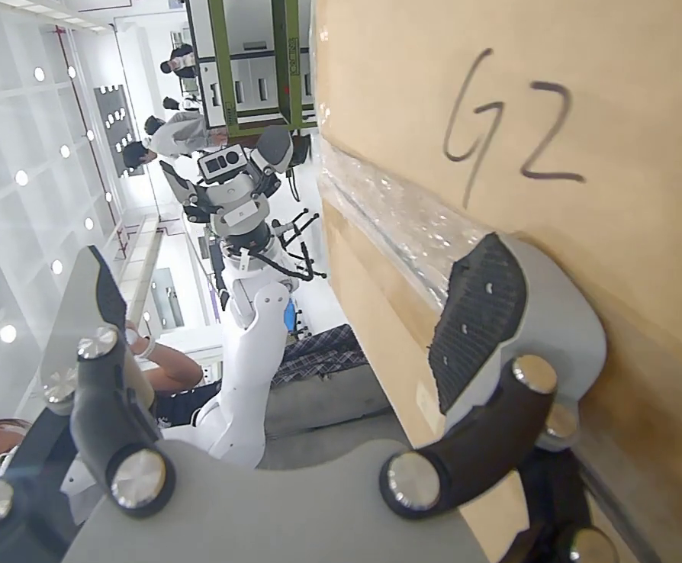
> Depth to the spot at (120, 237), please. Answer in feet. Roughly is fine. Format: JSON
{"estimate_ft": 20}
> I need to know: is the spot at (326, 117) over 2 ft from the camera? Format: JSON
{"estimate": false}
> How far is the spot at (616, 258) from the spot at (4, 186) (feet)? Roughly is fine. Format: JSON
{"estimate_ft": 21}
> From where this photo was taken, how far away is the spot at (127, 72) (feet)? Roughly is fine. Format: JSON
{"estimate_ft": 17}
> What's the depth to the spot at (4, 186) (feet)? Roughly is fine. Format: JSON
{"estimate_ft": 14}
> Measure the straight-line distance from the spot at (326, 117) to the spot at (4, 82). Answer in feet. Roughly is fine. Format: JSON
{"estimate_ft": 22}
